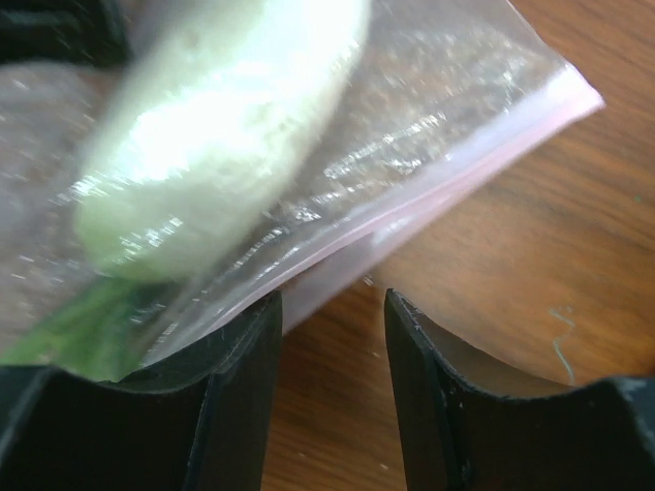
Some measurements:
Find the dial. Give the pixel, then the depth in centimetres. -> I don't see a dial.
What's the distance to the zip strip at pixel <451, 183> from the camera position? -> 15.8cm.
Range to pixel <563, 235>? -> 16.3cm.
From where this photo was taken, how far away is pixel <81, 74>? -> 14.9cm.
